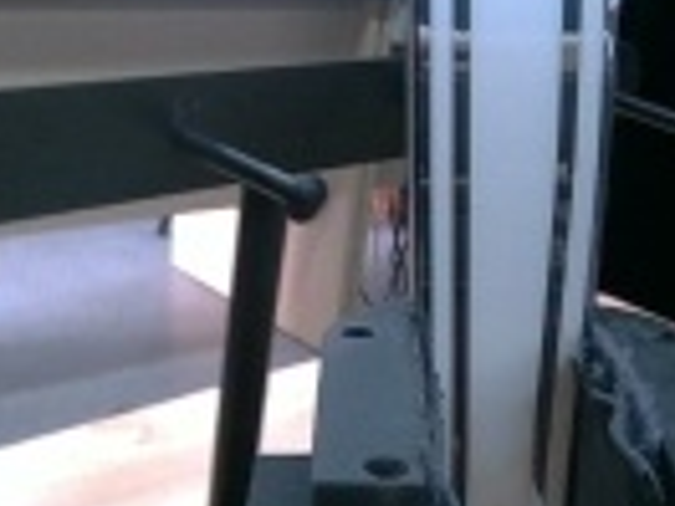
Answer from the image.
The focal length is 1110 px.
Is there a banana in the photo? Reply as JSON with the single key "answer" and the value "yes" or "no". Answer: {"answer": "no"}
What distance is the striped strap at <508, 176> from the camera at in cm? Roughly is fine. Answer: 10
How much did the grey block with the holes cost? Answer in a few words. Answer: Can't tell from the photo.
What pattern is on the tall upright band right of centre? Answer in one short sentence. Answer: It has white and dark stripes running lengthwise.
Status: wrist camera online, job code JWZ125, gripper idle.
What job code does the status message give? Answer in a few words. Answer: JWZ125
